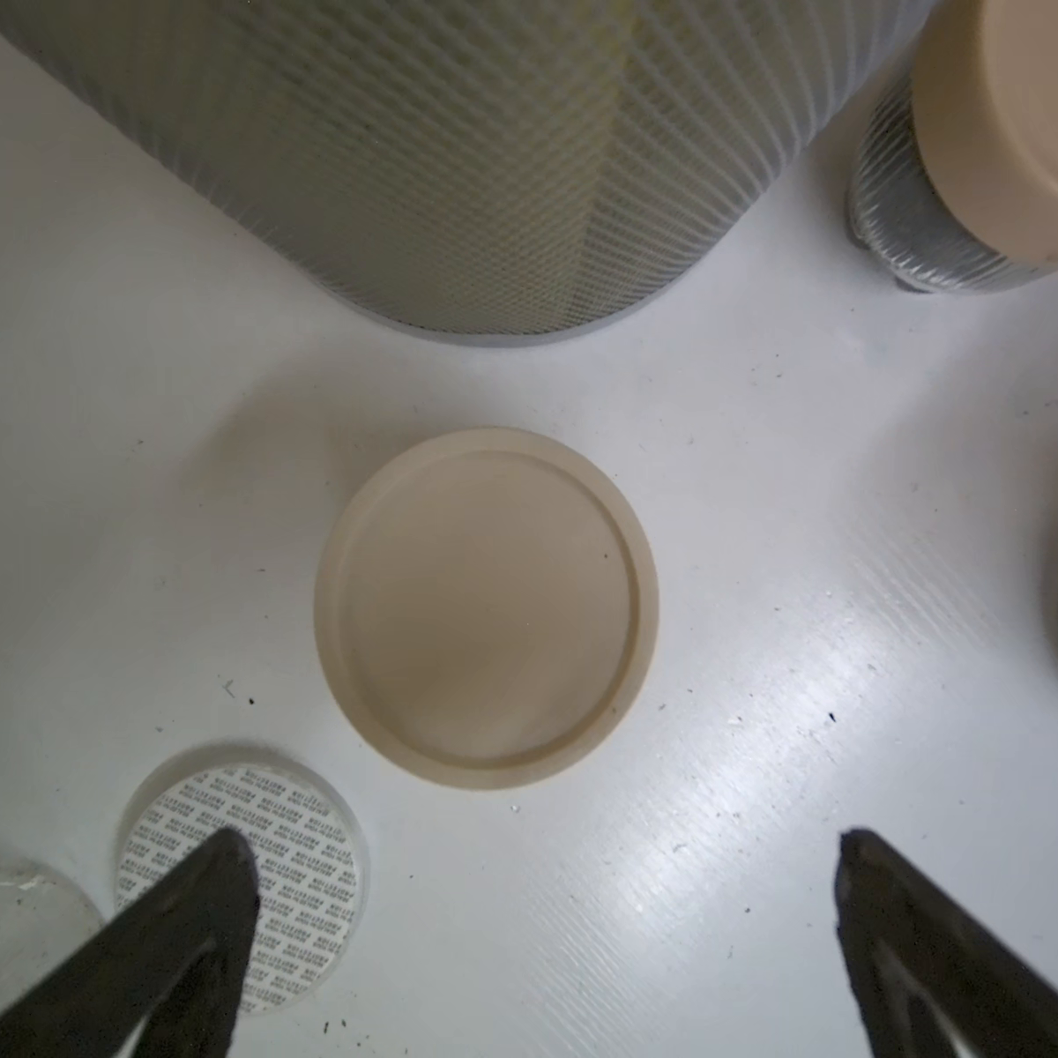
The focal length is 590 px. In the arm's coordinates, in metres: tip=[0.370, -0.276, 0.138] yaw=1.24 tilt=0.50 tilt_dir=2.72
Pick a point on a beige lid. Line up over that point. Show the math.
Beige lid: pixel (488, 570)
Spot straight below the gripper: (539, 764)
Offset right in the picture ≈ -0.011 m
Offset up in the picture ≈ 0.042 m
Picture right, in the arm's axes = (cos(yaw), sin(yaw)) = (cos(1.24), sin(1.24)) = (0.325, 0.946)
Picture up, in the arm's axes = (-sin(yaw), cos(yaw)) = (-0.946, 0.325)
Move = offset right × picture right + offset up × picture up = -0.011 × (0.325, 0.946) + 0.042 × (-0.946, 0.325) = (-0.043, 0.003) m
Goal = tip + move = (0.370, -0.276) + (-0.043, 0.003) = (0.327, -0.273) m
Length of the move = √((-0.043)² + 0.003²) = 0.043 m
Lined up already (within 0.02 m)? 0.043 ≥ 0.02, so no
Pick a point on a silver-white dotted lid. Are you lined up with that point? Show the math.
Silver-white dotted lid: pixel (294, 821)
Spot straight below the gripper: (539, 764)
Offset right in the picture ≈ -0.086 m
Offset up in the picture ≈ -0.045 m
Picture right, in the arm's axes = (cos(yaw), sin(yaw)) = (cos(1.24), sin(1.24)) = (0.325, 0.946)
Picture up, in the arm's axes = (-sin(yaw), cos(yaw)) = (-0.946, 0.325)
Move = offset right × picture right + offset up × picture up = -0.086 × (0.325, 0.946) + (-0.045) × (-0.946, 0.325) = (0.015, -0.096) m
Goal = tip + move = (0.370, -0.276) + (0.015, -0.096) = (0.385, -0.372) m
Length of the move = √(0.015² + (-0.096)²) = 0.097 m
Lined up (within 0.02 m)? 0.097 ≥ 0.02, so no
